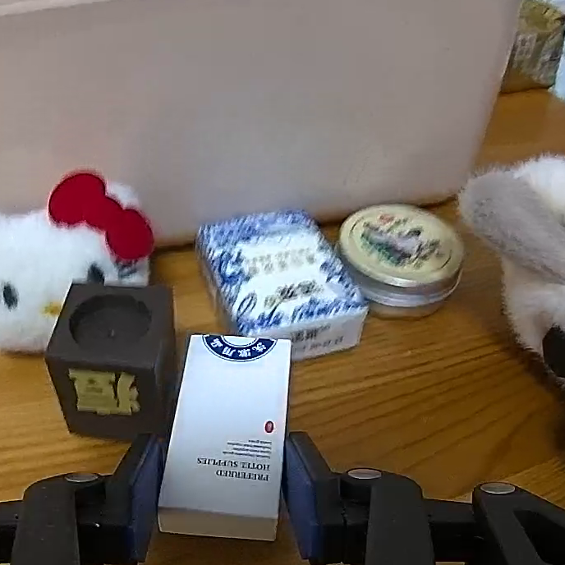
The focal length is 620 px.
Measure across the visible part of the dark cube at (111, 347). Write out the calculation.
Actual span ~ 4.8 cm
Endpoints: (108, 440), (114, 286)
Span in pixels = sqrt((114 - 108)**2 + (440 - 286)**2) = 154 px
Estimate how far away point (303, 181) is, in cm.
24.4
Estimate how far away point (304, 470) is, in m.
0.12
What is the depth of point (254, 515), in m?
0.13
